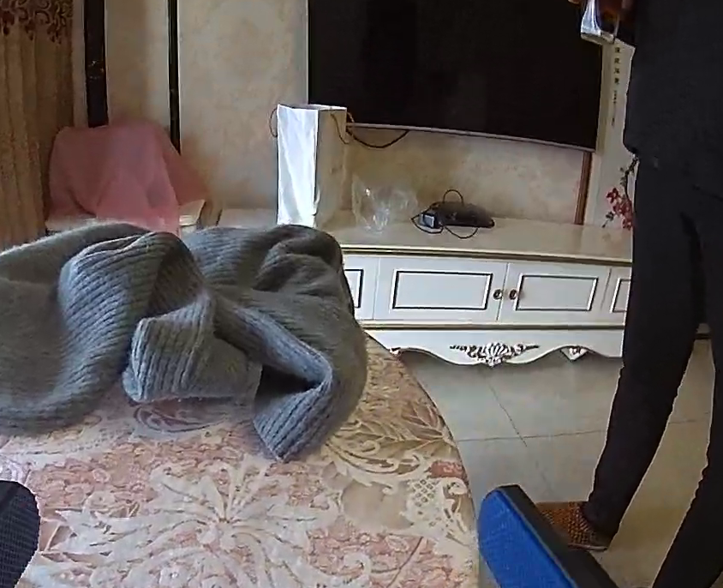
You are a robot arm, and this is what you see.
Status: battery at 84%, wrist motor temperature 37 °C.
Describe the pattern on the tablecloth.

The tablecloth has a pale floral pattern with leafy, lace-like shapes on a pinkish background.

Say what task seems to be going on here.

It looks like a gripper may be about to handle or fold the crumpled knitted garment, though the task isn't certain from one photo.

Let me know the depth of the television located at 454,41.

About 1.872 meters

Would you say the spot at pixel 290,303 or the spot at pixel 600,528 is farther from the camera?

The spot at pixel 600,528

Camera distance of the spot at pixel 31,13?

About 1.253 meters

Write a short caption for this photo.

A grey ribbed knit lies crumpled on a round table in a living room while someone in dark clothes stands nearby.

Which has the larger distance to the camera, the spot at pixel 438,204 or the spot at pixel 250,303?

The spot at pixel 438,204

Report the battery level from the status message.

The battery is at 84%.

